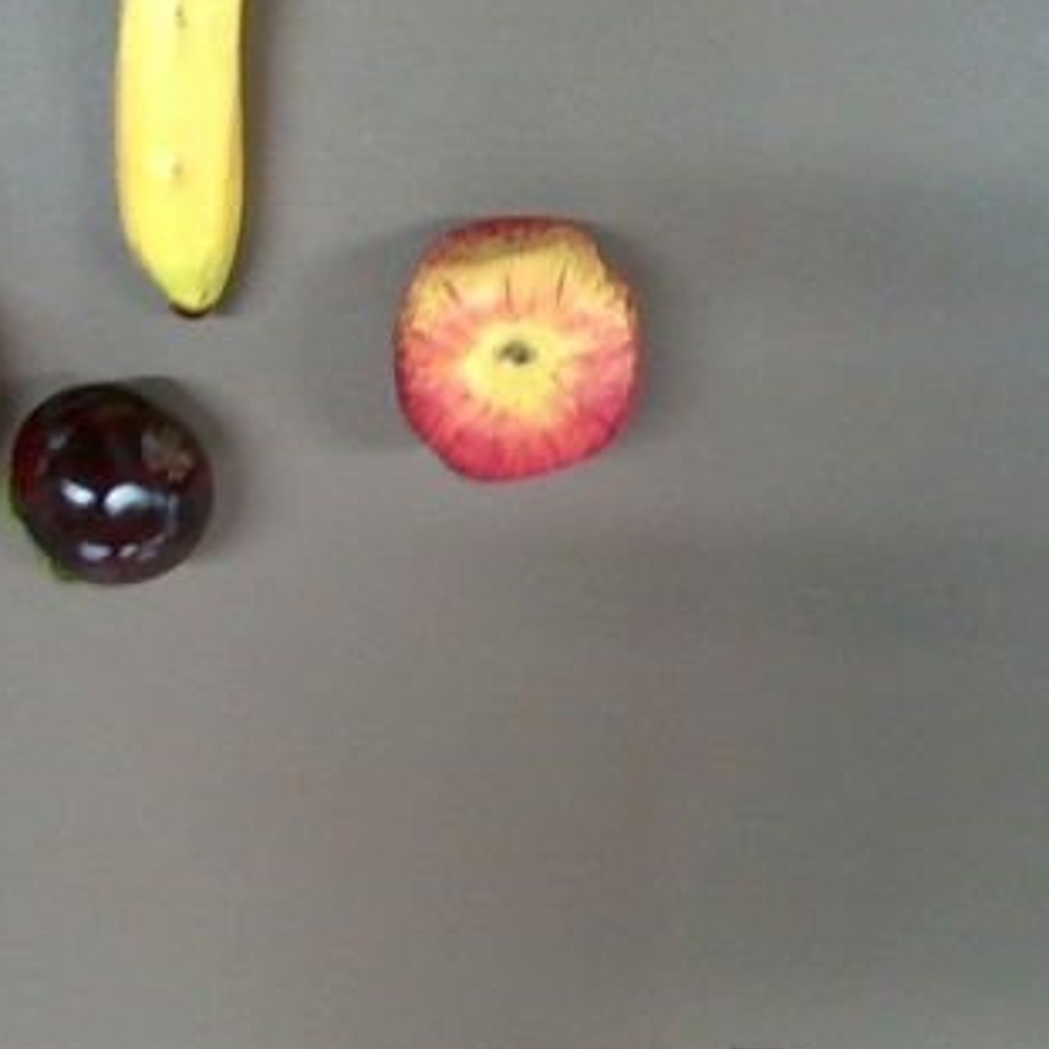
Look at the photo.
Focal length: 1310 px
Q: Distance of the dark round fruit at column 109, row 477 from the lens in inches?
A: approx. 14.6in
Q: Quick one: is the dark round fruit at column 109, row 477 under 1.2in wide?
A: no
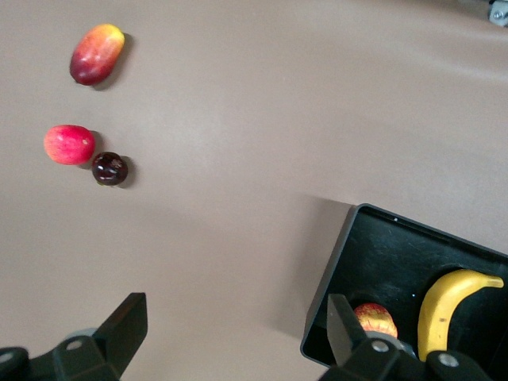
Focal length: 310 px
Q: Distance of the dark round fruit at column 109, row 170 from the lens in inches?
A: approx. 21.2in
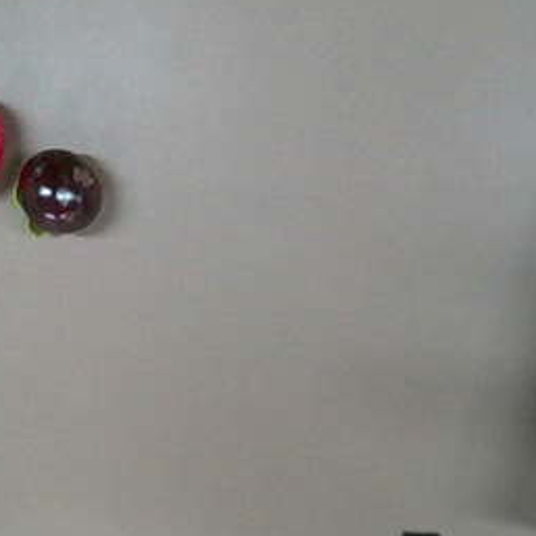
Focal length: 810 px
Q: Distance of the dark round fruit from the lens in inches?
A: approx. 22.1in
